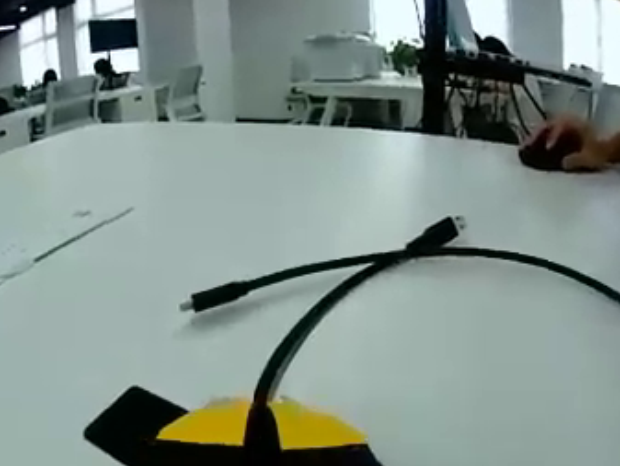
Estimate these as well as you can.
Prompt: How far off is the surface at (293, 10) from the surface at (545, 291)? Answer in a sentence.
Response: The direct distance between the surface at (545, 291) and the surface at (293, 10) works out to 495.8 centimeters.

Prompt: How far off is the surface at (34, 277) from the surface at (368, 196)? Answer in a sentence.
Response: The direct distance between the surface at (368, 196) and the surface at (34, 277) works out to 29.7 centimeters.

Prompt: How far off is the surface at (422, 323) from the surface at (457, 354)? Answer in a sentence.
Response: The direct distance between the surface at (457, 354) and the surface at (422, 323) works out to 2.8 centimeters.

